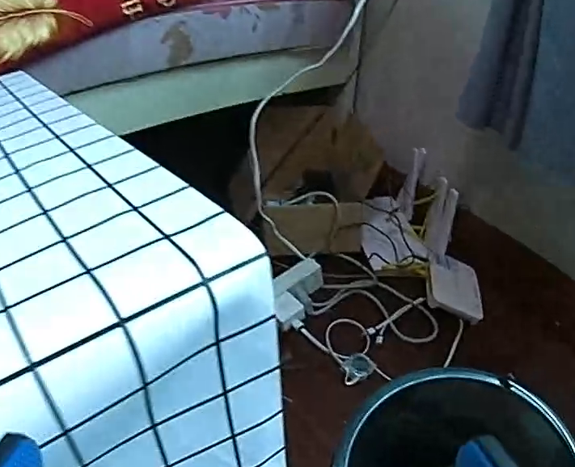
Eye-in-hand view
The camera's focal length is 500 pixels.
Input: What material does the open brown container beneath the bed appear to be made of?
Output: It appears to be made of cardboard.
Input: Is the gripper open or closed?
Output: It is open.
Input: The bin @ (461, 394) and point (366, 333): distance? No need to be exact.
Output: ~36 cm.
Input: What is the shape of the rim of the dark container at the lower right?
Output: The rim is round.
Input: Give me the depth of point (464, 354). No need to be exact.
Output: ~79 cm.
